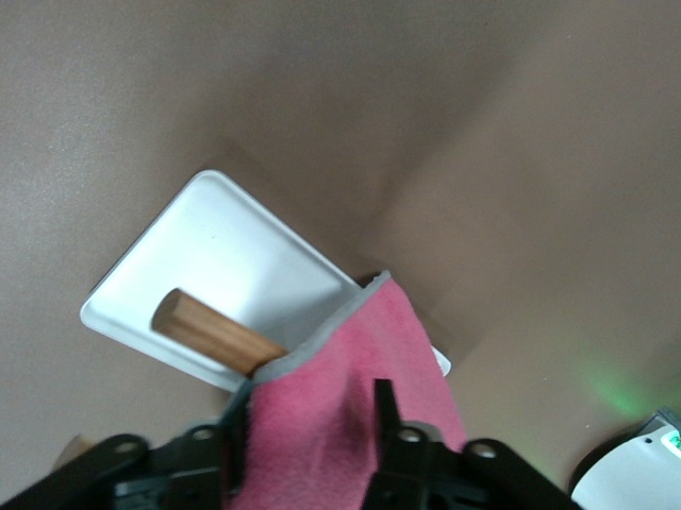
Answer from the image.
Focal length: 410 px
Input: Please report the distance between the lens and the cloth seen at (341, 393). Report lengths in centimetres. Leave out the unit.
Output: 14.2
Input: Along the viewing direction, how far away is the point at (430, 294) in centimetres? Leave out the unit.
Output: 29.2
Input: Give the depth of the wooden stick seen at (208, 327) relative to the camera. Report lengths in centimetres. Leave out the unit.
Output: 12.0
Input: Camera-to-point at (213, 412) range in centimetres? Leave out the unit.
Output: 27.5
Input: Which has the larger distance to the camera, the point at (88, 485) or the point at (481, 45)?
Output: point at (481, 45)
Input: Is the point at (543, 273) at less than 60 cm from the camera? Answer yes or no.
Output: Yes.
